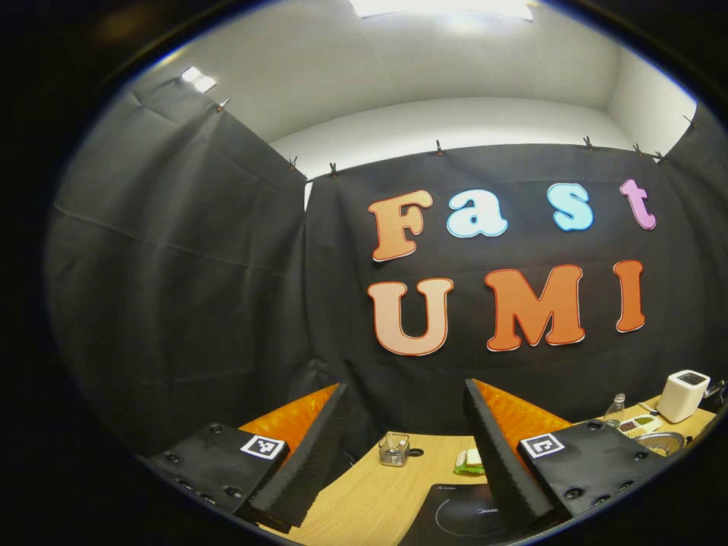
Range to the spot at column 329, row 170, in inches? The spot at column 329, row 170 sits about 43.4 inches away.
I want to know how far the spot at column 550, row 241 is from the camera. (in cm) I'd estimate 55.3 centimetres.
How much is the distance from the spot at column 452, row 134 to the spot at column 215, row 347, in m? ~1.989 metres
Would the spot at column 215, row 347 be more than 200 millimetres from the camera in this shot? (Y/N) Y
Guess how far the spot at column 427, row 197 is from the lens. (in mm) Looks like 785 millimetres.
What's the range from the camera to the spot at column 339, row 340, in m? 0.836 metres, roughly.
